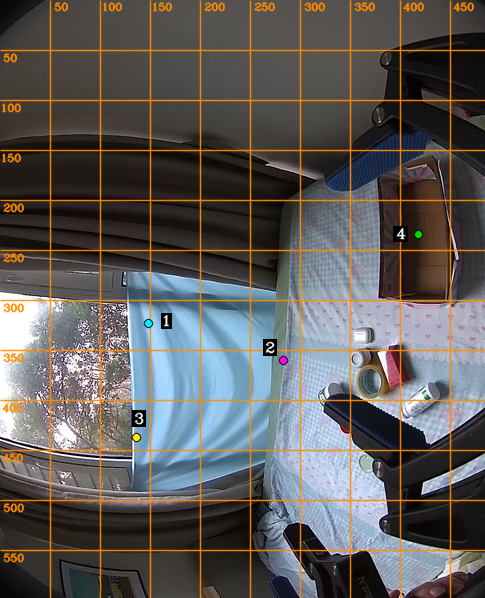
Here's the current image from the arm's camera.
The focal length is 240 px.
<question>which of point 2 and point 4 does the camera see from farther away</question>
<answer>point 2</answer>
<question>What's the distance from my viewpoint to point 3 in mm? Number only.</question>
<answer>991</answer>
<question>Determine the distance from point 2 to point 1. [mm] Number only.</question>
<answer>617</answer>
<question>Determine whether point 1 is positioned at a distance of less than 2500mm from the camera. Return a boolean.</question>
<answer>True</answer>
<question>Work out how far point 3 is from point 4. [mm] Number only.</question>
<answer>1410</answer>
